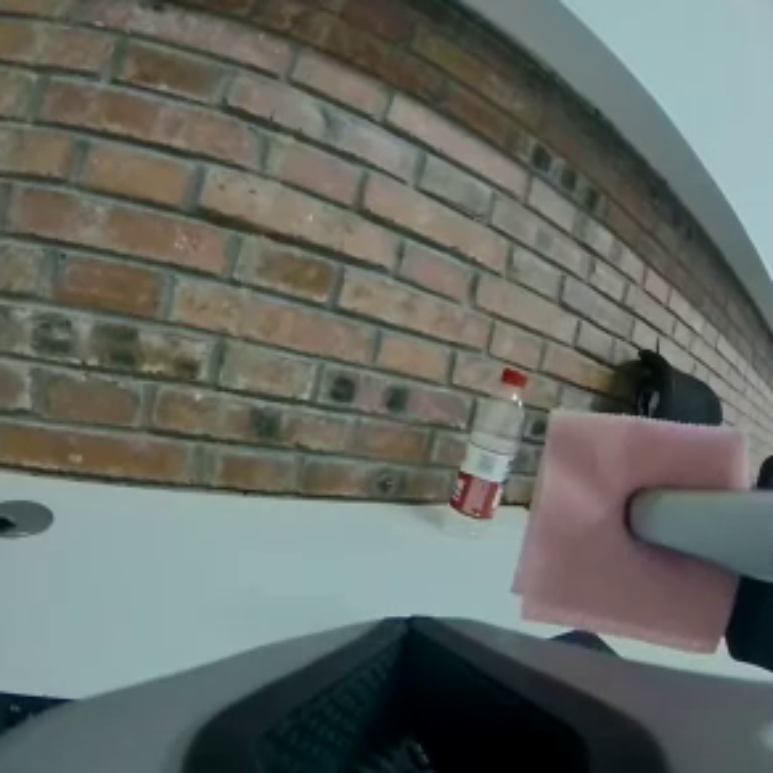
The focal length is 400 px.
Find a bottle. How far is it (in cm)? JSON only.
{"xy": [496, 432], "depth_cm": 48.5}
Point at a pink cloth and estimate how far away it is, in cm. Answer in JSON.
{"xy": [583, 573], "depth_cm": 17.0}
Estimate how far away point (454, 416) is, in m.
0.584
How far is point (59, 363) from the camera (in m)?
0.334
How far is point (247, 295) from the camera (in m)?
0.407
